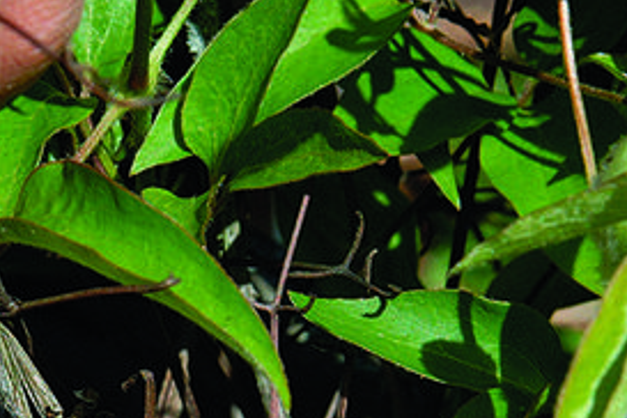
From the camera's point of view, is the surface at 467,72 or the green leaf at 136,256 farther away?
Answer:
surface at 467,72
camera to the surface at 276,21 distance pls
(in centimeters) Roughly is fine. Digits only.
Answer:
23
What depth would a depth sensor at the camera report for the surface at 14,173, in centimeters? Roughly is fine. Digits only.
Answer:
23
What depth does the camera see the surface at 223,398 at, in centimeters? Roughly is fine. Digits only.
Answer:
30
